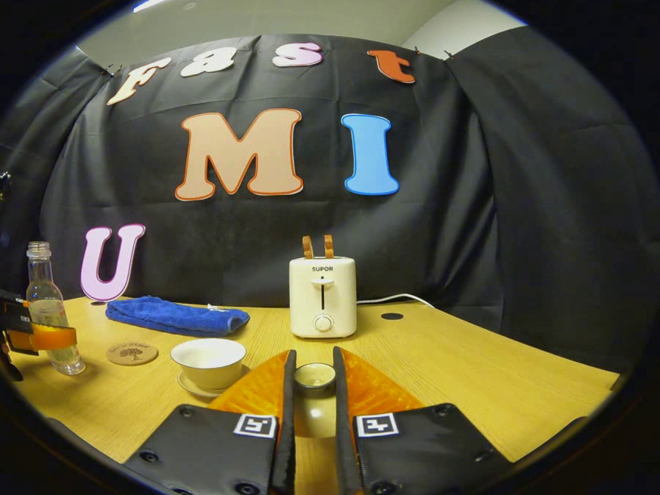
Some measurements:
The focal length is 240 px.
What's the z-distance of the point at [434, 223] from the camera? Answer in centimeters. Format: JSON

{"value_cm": 66.9}

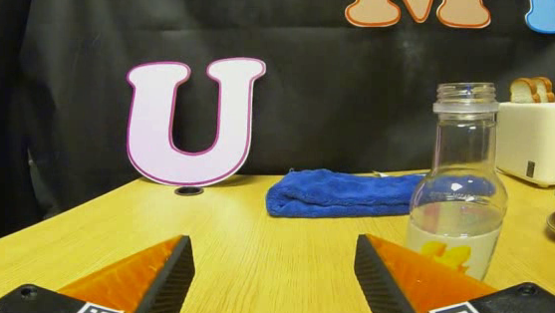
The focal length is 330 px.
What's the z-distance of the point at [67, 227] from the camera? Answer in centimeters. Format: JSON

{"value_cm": 37.1}

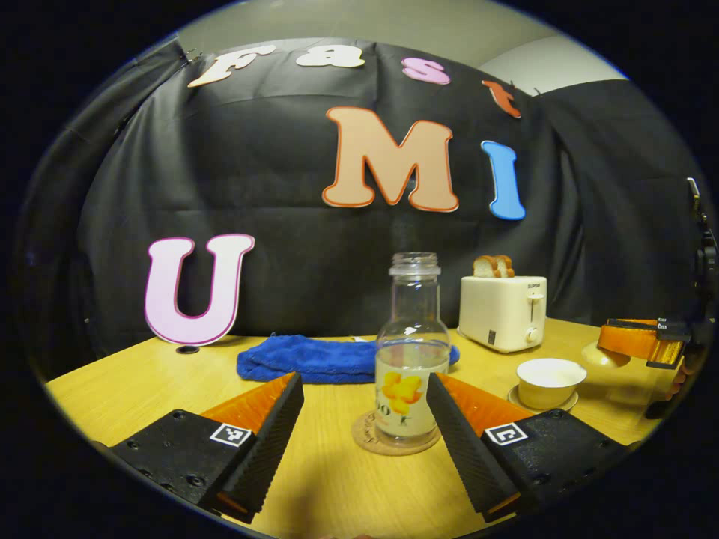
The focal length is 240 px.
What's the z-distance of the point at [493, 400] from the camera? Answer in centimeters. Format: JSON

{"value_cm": 8.9}

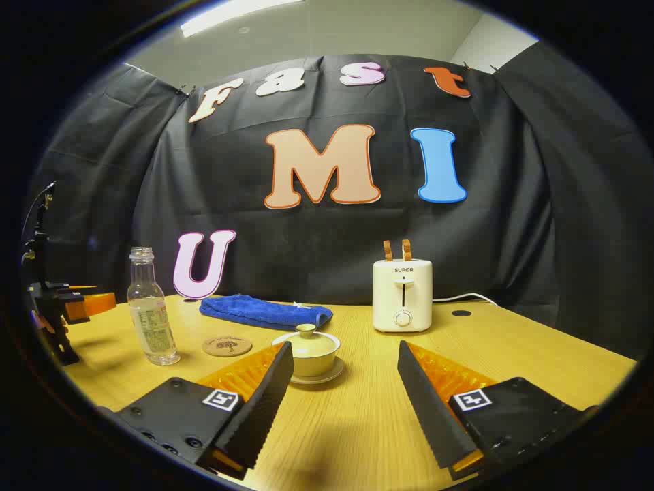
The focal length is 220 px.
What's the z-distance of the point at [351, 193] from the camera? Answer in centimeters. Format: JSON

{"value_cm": 68.8}

